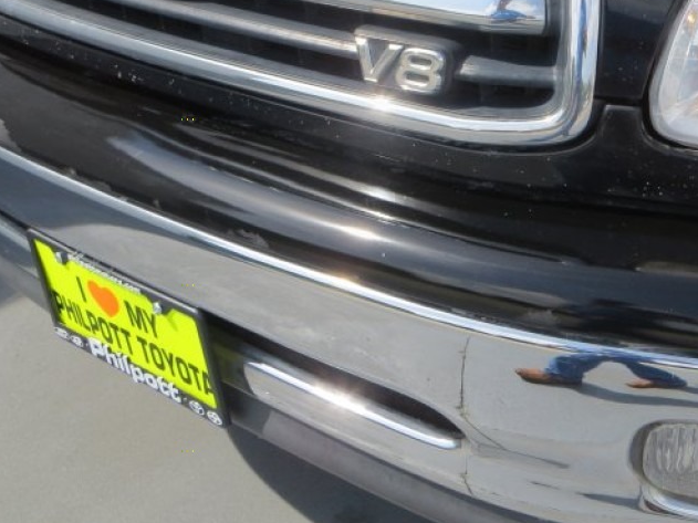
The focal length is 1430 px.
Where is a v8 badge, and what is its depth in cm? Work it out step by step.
Pixel: (403, 61)
Opposite edges: (356, 46), (450, 73)
Size in the image = √((450 − 356)² + (73 − 46)²) = 98 px
Real size ≈ 8.2 cm
Depth = focal length × real size ÷ size in the image = 1430 × 8.2 ÷ 98 = 119.7 cm
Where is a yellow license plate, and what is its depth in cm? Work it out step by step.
Pixel: (132, 331)
Opposite edges: (32, 242), (227, 414)
Size in the image = √((227 − 32)² + (414 − 242)²) = 260 px
Real size ≈ 25.2 cm
Depth = focal length × real size ÷ size in the image = 1430 × 25.2 ÷ 260 = 138.6 cm
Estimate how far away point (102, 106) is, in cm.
138.9
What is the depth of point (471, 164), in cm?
120.0
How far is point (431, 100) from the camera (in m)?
1.202
